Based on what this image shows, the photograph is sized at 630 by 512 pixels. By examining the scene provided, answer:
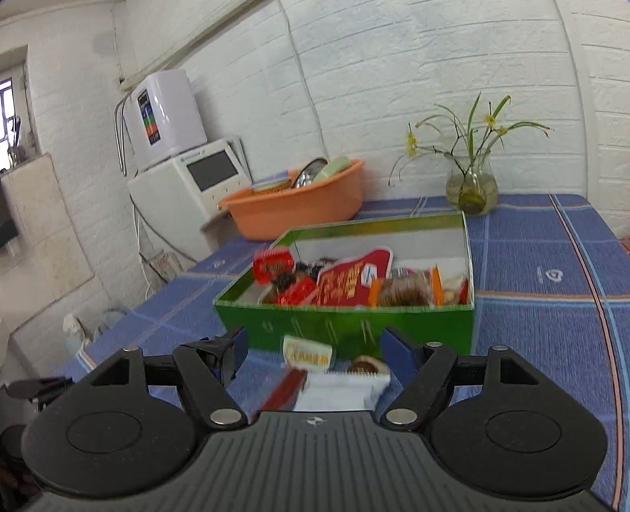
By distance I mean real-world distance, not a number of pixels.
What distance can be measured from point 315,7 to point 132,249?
1.090 meters

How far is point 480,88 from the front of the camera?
1.631 ft

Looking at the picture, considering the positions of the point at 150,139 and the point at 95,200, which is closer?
the point at 150,139

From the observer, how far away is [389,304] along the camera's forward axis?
0.845 ft

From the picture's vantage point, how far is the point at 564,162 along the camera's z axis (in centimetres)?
46.0

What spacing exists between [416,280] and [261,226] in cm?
46.2

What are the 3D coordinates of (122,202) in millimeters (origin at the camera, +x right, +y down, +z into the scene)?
(-785, -219, 1025)

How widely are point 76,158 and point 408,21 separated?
1.184 metres

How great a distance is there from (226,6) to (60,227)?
93.6 centimetres

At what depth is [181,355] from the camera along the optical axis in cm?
8.3

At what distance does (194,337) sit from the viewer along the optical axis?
408 millimetres

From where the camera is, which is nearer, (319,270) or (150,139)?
(319,270)

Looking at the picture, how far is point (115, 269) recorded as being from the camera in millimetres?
1008

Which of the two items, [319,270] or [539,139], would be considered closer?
[319,270]

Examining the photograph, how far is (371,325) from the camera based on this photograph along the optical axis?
0.253 meters

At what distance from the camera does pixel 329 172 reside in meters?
0.570

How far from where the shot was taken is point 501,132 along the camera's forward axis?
0.424 metres

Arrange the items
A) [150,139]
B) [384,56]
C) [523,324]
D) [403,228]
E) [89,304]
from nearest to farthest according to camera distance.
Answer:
1. [523,324]
2. [403,228]
3. [384,56]
4. [150,139]
5. [89,304]

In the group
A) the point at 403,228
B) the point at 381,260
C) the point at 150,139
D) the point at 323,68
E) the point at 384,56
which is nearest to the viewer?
the point at 381,260

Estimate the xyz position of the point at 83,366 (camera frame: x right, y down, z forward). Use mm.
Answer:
(-418, 199, 393)

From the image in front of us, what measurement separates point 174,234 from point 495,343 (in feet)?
3.166

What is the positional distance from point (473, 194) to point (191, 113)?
2.707 ft

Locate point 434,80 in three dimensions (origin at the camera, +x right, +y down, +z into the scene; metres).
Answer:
(0.264, -0.388, 0.541)
